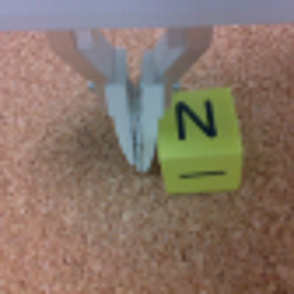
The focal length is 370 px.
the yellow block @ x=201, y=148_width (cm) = 3
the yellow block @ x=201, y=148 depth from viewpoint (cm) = 15
